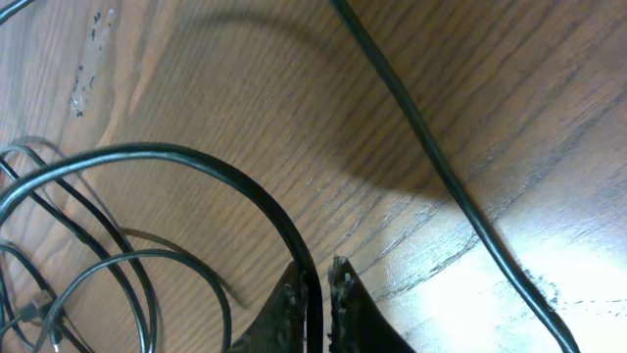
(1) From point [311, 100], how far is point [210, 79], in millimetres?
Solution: about 56 millimetres
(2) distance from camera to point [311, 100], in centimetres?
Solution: about 13.4 centimetres
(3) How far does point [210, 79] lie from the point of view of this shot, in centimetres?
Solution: about 15.6 centimetres
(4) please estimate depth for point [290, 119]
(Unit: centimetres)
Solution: about 14.0 centimetres
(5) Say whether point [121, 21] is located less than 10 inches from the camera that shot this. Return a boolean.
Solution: true
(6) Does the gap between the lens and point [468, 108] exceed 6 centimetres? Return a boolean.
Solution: true
